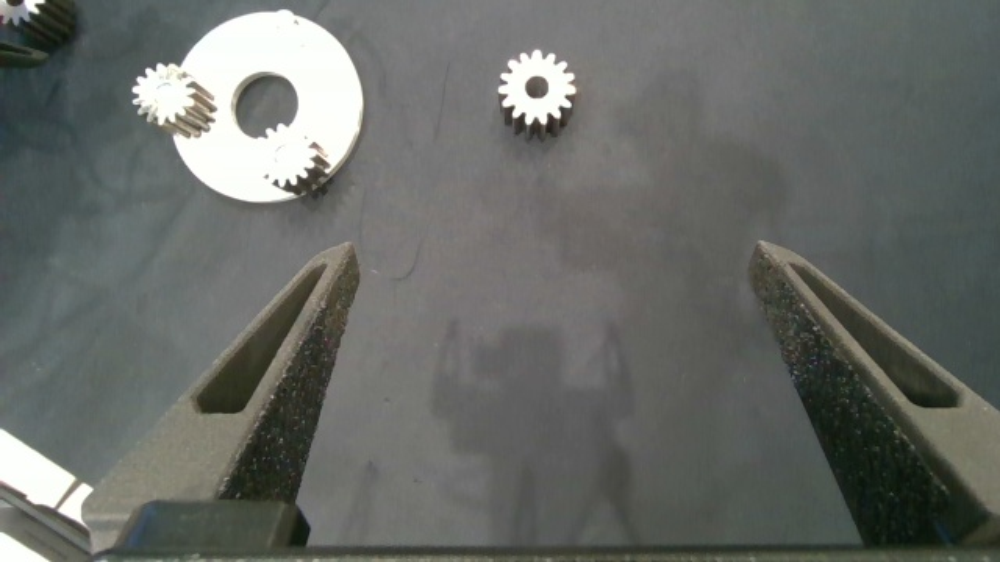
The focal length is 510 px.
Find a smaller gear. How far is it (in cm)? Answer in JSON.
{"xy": [175, 103], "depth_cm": 33.0}
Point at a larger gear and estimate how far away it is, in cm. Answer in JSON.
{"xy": [47, 25], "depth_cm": 36.3}
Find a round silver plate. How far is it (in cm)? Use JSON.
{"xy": [269, 44], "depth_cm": 35.7}
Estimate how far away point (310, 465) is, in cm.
34.6
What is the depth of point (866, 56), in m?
0.351
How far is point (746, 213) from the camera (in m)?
0.346
